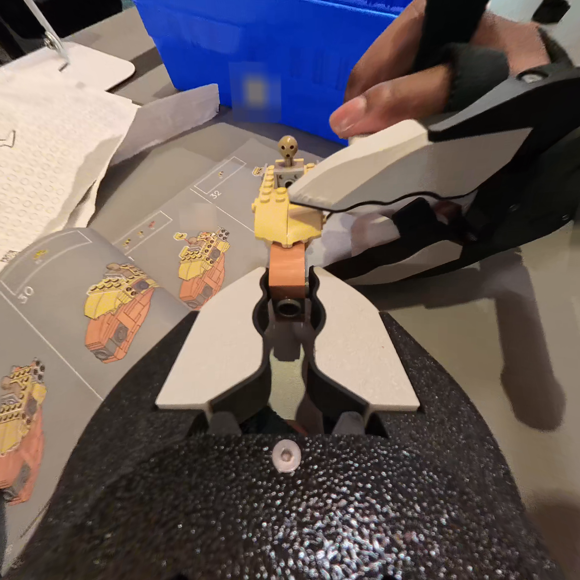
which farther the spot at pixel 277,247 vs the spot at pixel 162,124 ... the spot at pixel 162,124
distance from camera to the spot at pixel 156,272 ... 19.1 centimeters
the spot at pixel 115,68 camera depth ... 33.0 centimeters
